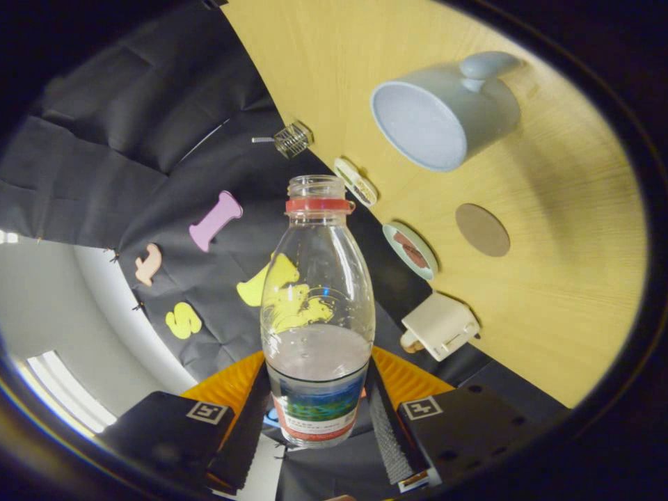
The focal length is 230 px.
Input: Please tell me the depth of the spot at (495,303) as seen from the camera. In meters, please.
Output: 0.398
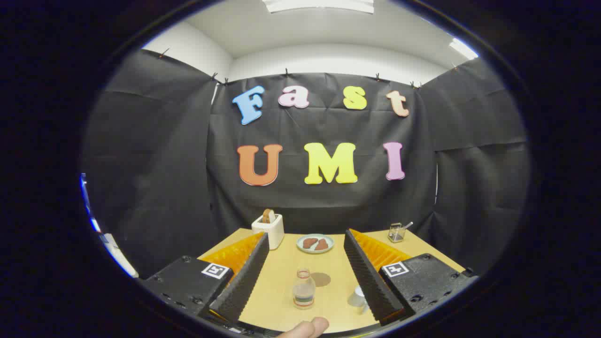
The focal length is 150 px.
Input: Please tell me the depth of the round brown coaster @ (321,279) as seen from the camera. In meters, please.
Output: 0.440
